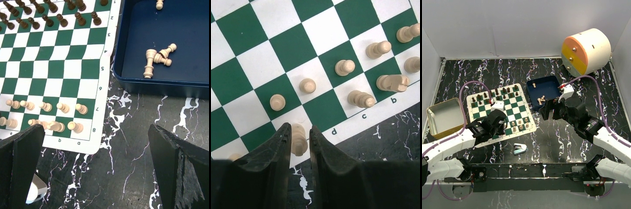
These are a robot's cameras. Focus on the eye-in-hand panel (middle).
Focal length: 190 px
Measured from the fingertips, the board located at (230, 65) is 99 mm away.
